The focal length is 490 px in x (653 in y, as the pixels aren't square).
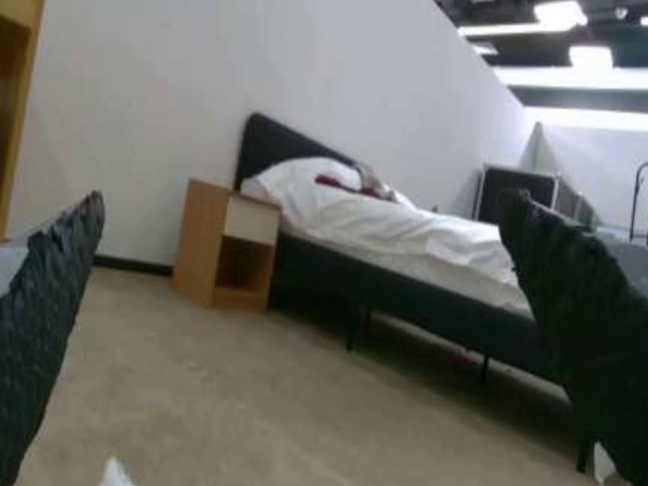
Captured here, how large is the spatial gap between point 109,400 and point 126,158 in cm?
142.3

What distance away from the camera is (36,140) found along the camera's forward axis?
1914 mm

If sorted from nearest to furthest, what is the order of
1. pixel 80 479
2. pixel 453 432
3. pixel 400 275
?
pixel 80 479 → pixel 453 432 → pixel 400 275

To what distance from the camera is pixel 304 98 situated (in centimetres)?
317.6

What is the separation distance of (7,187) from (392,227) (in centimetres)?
150.8

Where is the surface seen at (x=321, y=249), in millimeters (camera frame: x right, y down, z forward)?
(-21, 19, 2366)

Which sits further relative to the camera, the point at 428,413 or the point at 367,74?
the point at 367,74

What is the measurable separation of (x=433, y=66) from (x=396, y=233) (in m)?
2.625

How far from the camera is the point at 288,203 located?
2.511m

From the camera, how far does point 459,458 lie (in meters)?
1.403

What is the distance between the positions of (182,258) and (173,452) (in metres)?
1.408

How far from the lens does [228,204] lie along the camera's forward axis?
7.083ft

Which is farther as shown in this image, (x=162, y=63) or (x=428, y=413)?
(x=162, y=63)

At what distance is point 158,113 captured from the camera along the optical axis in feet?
7.736

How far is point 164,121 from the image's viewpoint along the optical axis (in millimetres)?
2387

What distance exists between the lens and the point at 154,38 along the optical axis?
2285mm

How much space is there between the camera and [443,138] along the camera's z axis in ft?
15.373

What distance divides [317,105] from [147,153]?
4.298 feet

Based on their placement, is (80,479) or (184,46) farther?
(184,46)

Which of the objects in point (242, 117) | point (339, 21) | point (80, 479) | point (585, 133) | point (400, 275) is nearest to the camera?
point (80, 479)

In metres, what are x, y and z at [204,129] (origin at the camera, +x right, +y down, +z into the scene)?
(-0.659, -0.470, 2.592)

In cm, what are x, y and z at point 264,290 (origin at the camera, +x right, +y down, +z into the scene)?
(-30.7, 17.5, 244.4)

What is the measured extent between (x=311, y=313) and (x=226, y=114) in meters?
0.982
